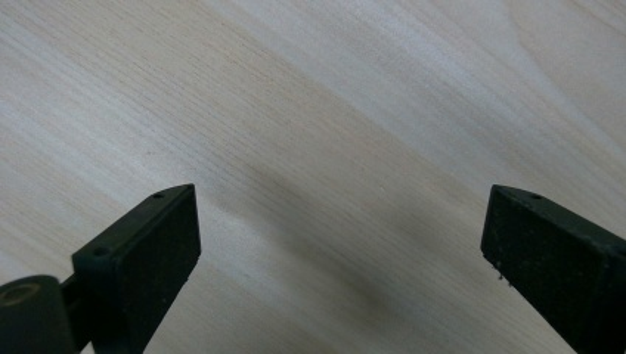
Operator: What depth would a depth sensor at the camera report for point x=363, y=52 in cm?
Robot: 11.6 cm
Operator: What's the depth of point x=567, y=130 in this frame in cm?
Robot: 11.7 cm
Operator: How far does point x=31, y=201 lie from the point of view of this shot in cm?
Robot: 12.6 cm
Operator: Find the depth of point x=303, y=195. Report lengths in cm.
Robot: 12.3 cm
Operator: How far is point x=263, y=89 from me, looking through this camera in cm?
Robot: 11.9 cm
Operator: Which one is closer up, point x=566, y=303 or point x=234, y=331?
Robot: Point x=566, y=303
